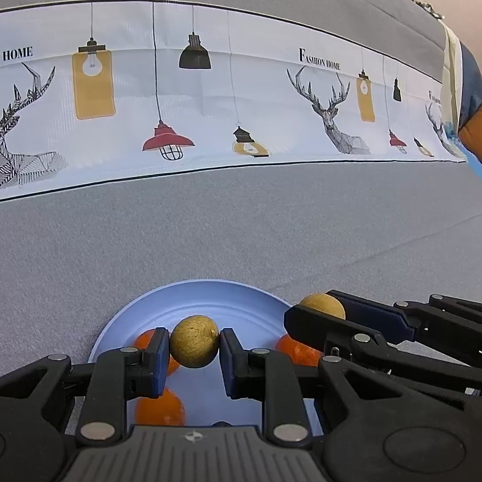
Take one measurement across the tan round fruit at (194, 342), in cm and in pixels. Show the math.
Actual size ≈ 2.4 cm
Edge pixels: (194, 315), (194, 368)
Apparent size = 368 - 315 = 53 px
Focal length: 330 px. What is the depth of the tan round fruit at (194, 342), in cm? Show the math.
Distance = focal length · actual size / apparent size = 330 · 2.4 / 53 = 14.9 cm
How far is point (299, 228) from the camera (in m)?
0.40
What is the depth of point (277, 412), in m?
0.07
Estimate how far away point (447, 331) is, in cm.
12.4
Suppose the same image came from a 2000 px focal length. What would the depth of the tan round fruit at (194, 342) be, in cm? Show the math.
Distance = focal length · actual size / apparent size = 2000 · 2.4 / 53 = 90.6 cm
